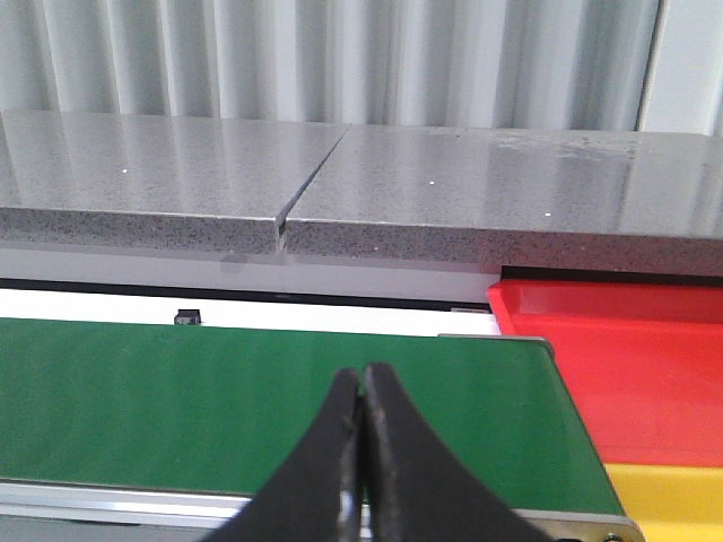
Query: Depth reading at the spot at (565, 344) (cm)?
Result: 51.1
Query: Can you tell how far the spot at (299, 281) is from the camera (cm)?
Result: 57.7
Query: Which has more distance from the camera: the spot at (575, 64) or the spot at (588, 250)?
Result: spot at (575, 64)
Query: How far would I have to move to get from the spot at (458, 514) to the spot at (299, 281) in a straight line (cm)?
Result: 51.7
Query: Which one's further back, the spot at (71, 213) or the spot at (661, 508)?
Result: spot at (71, 213)
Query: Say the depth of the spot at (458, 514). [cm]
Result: 6.5
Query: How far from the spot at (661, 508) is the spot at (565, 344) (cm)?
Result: 19.7
